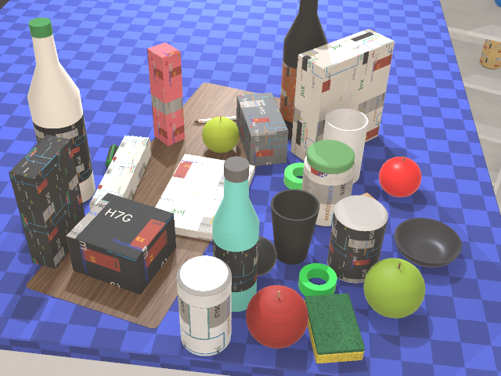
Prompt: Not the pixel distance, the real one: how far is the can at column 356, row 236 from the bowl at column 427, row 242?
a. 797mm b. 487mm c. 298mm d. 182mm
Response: d

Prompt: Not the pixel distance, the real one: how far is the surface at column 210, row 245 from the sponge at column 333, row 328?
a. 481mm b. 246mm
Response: b

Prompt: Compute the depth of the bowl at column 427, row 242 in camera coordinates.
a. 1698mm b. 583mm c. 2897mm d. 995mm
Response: d

